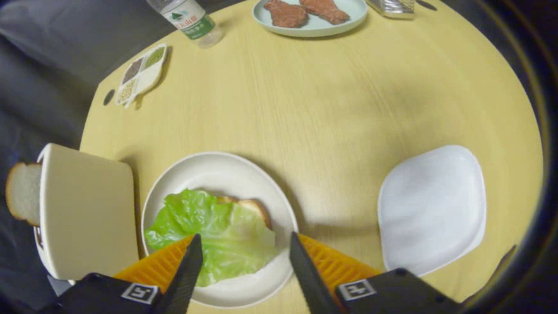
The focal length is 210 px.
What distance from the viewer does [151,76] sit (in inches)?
13.60

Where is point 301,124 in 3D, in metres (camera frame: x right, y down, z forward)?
(0.027, -0.044, 0.244)

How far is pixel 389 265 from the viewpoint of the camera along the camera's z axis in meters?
0.162

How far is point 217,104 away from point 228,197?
0.535 feet

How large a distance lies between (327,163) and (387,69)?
0.583 ft

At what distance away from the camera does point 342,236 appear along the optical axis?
19.2 centimetres

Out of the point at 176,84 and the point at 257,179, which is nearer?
the point at 257,179

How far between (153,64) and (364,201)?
495 millimetres

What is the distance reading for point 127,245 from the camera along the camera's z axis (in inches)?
9.03

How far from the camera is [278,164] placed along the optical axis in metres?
0.236

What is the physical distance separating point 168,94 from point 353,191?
0.362 m

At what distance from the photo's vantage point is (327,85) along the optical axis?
252 mm

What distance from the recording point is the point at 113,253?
19.9 cm

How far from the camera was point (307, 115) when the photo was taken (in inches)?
9.70

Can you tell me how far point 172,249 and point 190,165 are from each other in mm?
151

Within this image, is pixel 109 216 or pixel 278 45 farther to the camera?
pixel 278 45

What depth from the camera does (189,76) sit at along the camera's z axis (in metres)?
0.335

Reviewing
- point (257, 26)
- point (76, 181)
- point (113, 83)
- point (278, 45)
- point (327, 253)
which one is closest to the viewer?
point (327, 253)

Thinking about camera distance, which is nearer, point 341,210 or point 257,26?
point 341,210

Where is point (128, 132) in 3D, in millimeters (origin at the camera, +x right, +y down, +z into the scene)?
(-306, -59, 341)

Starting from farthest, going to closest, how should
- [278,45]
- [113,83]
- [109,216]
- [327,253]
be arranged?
[113,83] > [278,45] > [109,216] > [327,253]

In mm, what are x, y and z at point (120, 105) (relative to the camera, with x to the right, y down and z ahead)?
(-386, -150, 390)

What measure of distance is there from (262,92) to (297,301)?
0.308m
